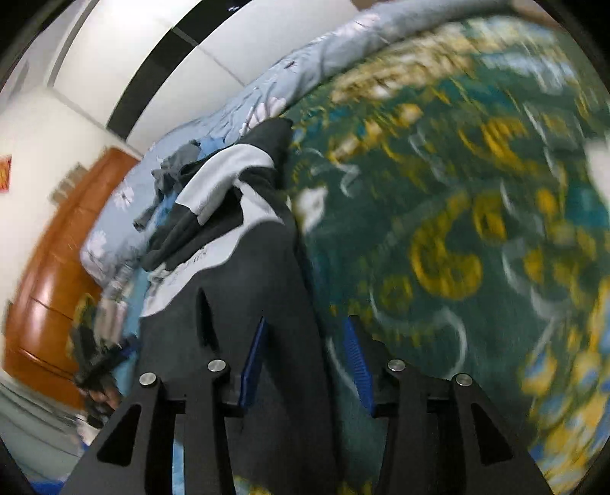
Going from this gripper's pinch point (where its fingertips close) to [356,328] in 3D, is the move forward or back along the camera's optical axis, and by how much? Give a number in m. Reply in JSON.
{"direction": "back", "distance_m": 0.028}

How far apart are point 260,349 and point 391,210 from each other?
111mm

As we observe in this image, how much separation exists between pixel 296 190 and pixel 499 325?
0.204 meters

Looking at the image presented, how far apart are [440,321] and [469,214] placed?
0.060 m

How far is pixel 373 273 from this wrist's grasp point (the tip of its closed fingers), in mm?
49

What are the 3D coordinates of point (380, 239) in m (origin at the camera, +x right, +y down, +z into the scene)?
(0.046, -0.014, 0.137)

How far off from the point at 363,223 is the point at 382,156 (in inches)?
2.52

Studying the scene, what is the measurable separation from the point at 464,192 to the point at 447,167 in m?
0.024

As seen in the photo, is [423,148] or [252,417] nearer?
[252,417]

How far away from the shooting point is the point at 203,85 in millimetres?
1208

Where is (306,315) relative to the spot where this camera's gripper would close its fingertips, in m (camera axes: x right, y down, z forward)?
(0.000, -0.006, 0.007)

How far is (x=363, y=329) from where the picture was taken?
0.100 metres

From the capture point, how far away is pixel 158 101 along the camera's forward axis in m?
1.213

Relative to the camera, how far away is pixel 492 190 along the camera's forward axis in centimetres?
9.6

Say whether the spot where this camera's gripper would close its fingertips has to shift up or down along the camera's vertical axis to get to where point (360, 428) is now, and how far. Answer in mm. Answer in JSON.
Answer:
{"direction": "down", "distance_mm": 47}

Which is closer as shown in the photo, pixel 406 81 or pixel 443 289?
pixel 443 289

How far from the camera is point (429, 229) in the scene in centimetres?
11.7

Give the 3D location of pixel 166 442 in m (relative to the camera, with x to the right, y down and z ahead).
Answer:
(-0.043, 0.056, 0.047)

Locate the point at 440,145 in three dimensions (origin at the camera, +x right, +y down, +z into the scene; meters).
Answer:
(0.096, -0.084, 0.131)

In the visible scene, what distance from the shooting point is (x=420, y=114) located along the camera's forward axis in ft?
0.514

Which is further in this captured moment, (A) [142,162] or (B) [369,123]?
(A) [142,162]

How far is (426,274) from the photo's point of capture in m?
0.109

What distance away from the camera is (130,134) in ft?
4.475

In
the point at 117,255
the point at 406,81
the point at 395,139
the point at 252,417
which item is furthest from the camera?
the point at 117,255

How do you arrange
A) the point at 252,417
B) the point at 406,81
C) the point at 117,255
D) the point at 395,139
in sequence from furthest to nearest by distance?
the point at 117,255
the point at 406,81
the point at 395,139
the point at 252,417

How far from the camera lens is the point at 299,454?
94mm

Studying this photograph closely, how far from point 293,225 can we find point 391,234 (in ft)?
0.250
